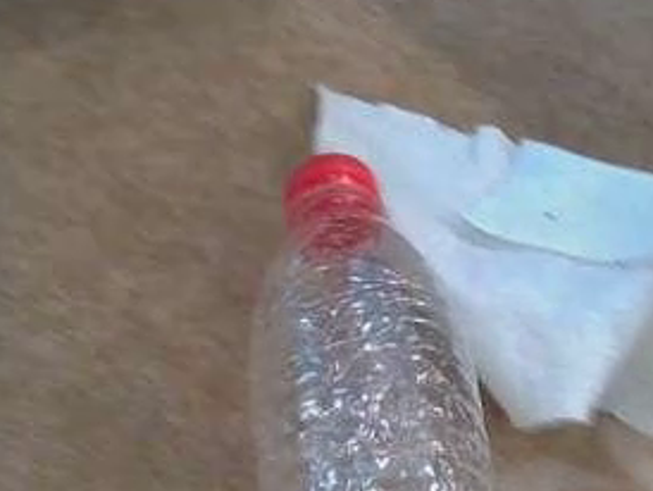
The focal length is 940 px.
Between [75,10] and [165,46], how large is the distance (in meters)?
0.041

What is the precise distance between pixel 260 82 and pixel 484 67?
12.9 centimetres

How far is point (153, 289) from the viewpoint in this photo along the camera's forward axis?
1.007 feet

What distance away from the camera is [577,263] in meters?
0.336

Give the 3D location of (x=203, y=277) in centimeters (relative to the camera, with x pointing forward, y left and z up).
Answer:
(31.8, 4.1, -1.1)

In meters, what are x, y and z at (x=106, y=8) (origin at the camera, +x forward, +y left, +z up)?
(0.422, 0.096, 0.102)

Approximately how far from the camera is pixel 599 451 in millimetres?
310

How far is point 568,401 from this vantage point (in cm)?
28.7

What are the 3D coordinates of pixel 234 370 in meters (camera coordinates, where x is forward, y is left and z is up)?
(0.292, 0.029, -0.040)

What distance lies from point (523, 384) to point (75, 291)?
0.472ft

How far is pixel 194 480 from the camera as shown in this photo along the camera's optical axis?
0.255m

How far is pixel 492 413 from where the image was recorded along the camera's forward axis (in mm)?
308

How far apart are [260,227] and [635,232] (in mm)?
136

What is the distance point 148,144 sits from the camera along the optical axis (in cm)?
36.2

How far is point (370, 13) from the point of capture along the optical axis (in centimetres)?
48.9

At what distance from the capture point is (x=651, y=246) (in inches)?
12.84
